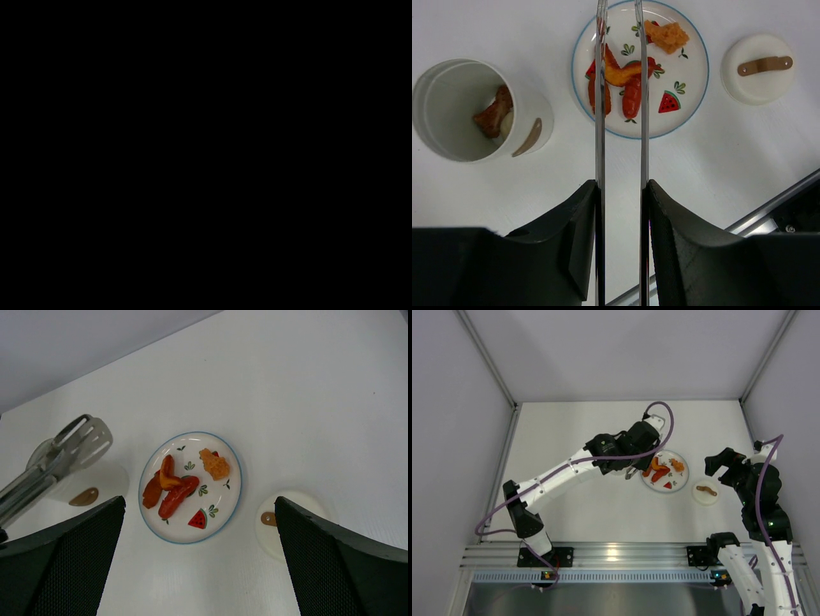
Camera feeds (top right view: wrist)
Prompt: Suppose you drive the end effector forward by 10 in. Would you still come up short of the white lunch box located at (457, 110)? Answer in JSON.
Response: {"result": false}

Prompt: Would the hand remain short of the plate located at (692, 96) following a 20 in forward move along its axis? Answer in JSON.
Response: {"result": false}

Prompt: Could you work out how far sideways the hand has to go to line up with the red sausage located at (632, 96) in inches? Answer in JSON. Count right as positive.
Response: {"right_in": 0.6}

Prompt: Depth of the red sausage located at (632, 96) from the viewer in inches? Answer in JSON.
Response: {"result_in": 14.1}

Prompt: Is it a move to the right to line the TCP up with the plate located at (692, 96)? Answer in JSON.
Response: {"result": true}

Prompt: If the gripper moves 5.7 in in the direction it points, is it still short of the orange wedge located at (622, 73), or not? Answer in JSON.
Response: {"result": true}

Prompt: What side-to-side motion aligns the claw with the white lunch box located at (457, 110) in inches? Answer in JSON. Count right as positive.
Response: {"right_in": -7.9}

